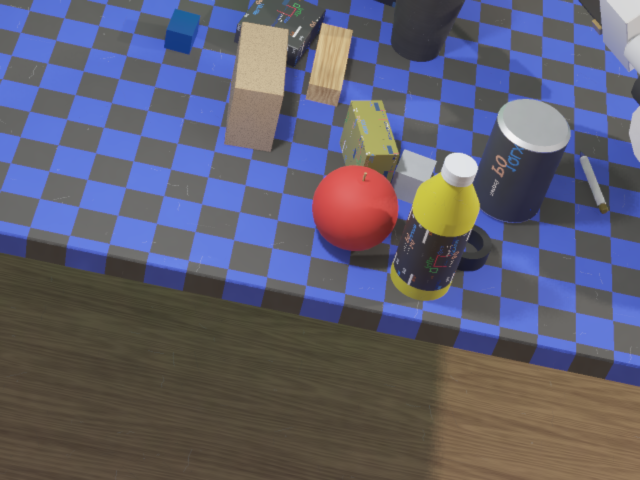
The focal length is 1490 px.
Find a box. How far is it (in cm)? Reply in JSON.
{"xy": [290, 17], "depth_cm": 162.7}
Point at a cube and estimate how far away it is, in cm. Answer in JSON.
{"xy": [411, 175], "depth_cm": 148.6}
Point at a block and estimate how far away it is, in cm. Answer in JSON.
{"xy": [182, 31], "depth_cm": 157.9}
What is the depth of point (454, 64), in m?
1.668
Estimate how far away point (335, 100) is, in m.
1.579
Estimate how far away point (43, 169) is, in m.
1.446
